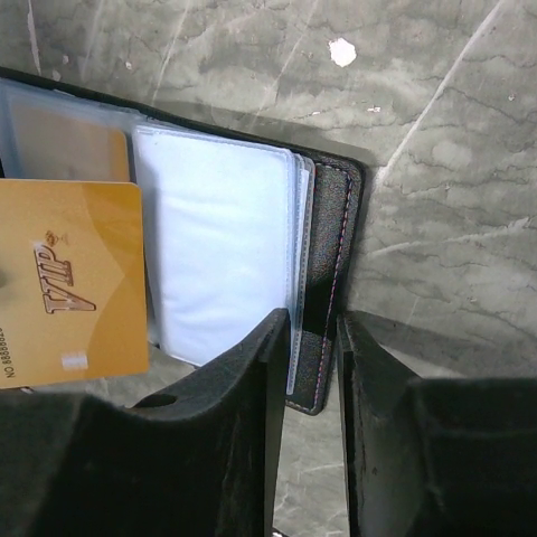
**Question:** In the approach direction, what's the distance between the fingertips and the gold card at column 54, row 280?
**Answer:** 0.6 centimetres

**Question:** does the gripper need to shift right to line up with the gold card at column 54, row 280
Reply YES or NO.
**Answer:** NO

